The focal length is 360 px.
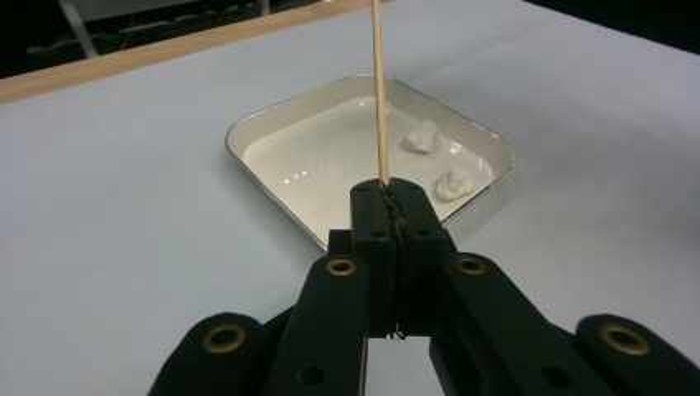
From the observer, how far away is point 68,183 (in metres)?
0.228

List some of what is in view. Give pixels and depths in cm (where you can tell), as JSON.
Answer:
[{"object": "tray", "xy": [273, 124], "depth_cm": 26.5}, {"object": "wooden skewer", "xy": [377, 84]}]

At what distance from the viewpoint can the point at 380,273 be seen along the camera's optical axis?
0.076 metres

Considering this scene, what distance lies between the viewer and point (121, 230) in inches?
8.05

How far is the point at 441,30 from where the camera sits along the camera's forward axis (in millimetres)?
413

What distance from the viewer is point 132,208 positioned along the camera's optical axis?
21.6 cm

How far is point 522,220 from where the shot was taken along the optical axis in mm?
219

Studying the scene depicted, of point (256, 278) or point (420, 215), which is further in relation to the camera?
point (256, 278)

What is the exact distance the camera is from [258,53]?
1.181 ft

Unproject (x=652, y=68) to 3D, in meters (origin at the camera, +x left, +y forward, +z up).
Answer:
(-0.311, 0.365, 0.134)

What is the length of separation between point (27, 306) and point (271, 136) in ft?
0.548

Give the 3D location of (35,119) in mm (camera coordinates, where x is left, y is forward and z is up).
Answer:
(243, 274, 61)

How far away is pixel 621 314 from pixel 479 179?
0.107 metres

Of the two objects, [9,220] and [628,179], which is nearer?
[9,220]

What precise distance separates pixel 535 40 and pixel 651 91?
127 millimetres

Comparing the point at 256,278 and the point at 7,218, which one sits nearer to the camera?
the point at 256,278

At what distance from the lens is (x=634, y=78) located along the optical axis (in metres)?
0.350

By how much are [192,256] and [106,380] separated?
65mm
